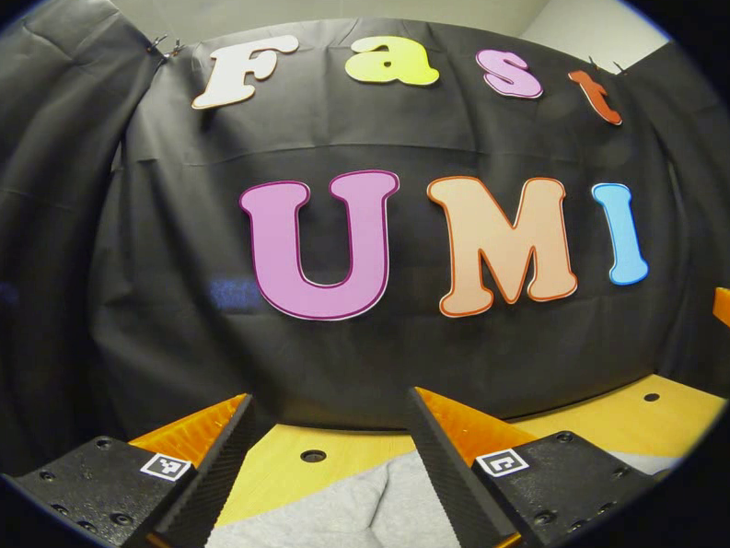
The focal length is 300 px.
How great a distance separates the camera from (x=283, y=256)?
0.579 meters

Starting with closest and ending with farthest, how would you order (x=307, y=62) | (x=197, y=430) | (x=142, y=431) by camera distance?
(x=197, y=430), (x=142, y=431), (x=307, y=62)

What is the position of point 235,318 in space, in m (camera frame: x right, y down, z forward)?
(-0.277, 0.111, 0.584)

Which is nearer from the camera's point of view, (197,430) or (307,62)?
(197,430)

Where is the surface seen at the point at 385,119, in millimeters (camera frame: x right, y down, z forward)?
(59, -412, 608)

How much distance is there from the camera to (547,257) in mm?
588

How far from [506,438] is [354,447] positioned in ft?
1.932

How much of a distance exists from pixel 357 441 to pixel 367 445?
2.8cm

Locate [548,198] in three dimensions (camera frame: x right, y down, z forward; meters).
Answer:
(0.467, -0.205, 0.616)

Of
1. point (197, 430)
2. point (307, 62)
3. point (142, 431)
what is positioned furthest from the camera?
point (307, 62)

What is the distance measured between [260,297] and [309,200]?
0.252m

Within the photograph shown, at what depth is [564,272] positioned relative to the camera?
0.580m

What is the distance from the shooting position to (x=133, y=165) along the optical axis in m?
0.528

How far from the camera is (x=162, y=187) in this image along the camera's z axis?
1.809 feet

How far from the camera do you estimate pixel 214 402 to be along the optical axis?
1.877ft

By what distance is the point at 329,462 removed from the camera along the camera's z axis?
47.9cm

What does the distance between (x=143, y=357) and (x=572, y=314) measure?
3.301ft

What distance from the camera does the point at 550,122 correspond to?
660mm

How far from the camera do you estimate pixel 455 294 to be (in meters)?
0.580

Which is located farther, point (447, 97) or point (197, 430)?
point (447, 97)

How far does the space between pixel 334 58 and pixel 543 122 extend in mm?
654

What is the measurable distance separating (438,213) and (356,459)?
0.607m
